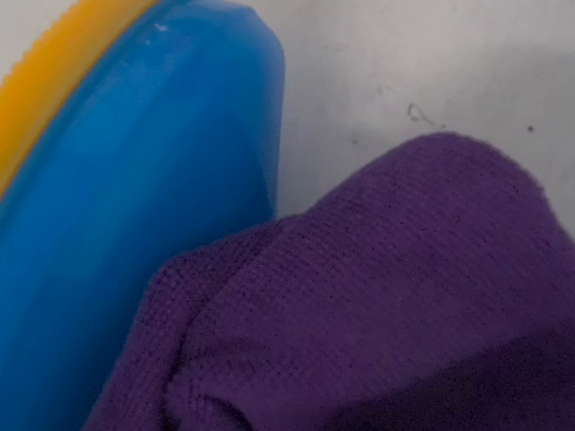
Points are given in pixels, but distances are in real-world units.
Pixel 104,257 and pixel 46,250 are 1 centimetre apart.
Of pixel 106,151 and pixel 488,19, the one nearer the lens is pixel 106,151.
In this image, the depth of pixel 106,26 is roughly 8 centimetres.
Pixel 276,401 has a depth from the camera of 9 centimetres.
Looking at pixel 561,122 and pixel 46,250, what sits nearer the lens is pixel 46,250.
